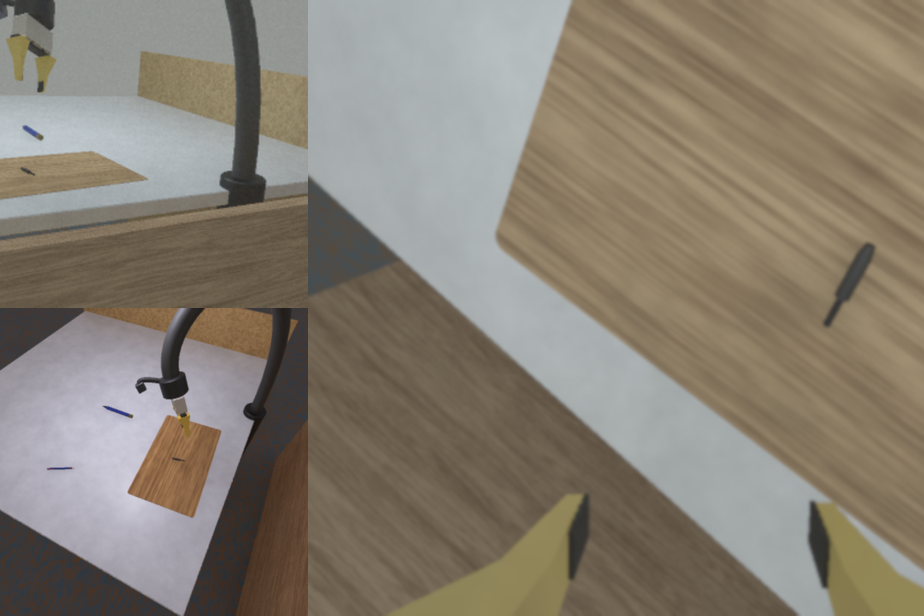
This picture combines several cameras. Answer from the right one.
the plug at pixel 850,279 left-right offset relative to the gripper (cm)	7 to the right
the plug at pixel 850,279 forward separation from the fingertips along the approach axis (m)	0.13
